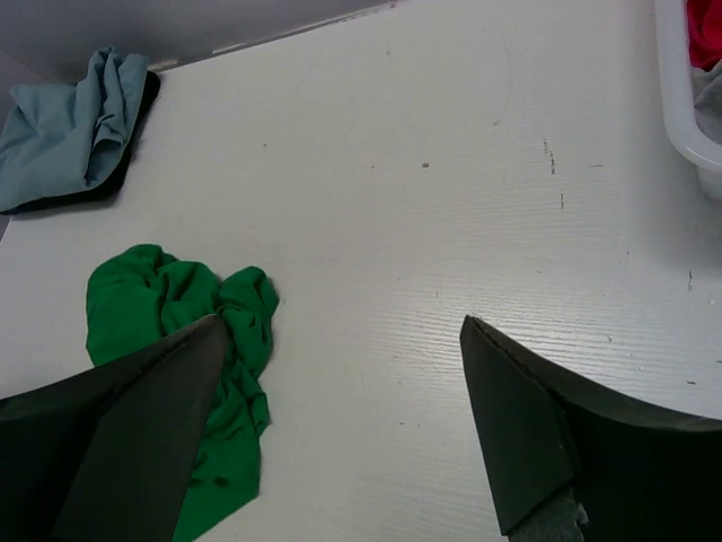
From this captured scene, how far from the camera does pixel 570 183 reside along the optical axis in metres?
0.352

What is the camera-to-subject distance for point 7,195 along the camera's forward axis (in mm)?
653

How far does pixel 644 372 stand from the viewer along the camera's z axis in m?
0.290

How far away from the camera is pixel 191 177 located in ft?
1.823

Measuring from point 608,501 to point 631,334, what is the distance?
0.915 ft

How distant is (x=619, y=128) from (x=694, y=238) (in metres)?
0.106

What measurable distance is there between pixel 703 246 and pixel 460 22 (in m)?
0.318

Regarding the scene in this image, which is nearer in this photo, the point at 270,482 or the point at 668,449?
the point at 668,449

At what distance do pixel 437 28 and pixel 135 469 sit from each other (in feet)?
1.638

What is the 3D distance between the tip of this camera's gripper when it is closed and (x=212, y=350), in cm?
4.2

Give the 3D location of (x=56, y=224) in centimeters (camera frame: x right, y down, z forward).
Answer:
(-45.6, -8.0, 65.4)

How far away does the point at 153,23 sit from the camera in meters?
0.617

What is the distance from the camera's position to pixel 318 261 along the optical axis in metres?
0.430

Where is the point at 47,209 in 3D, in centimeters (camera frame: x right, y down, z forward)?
(-48.8, -10.6, 68.0)

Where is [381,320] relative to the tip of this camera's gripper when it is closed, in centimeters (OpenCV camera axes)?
(2.4, 2.0, 23.2)

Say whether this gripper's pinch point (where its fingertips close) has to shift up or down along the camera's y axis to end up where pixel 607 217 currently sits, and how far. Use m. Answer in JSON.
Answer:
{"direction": "up", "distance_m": 0.062}

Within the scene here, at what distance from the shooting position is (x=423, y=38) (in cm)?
46.9

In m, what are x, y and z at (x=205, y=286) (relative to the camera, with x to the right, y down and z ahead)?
(-0.152, 0.008, 0.432)

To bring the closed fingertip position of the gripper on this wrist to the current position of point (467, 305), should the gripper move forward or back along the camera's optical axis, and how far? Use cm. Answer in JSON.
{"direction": "forward", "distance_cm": 20.5}

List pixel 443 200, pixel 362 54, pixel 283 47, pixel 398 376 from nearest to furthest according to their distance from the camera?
pixel 398 376 < pixel 443 200 < pixel 362 54 < pixel 283 47

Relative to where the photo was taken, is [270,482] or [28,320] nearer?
[270,482]

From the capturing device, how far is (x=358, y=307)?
395mm

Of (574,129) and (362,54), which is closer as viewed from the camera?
(574,129)

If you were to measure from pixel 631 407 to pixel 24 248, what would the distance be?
0.822m

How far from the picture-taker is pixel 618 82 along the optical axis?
362mm

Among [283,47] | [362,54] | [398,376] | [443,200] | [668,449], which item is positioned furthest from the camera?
[283,47]

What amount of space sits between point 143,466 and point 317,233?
35.8cm
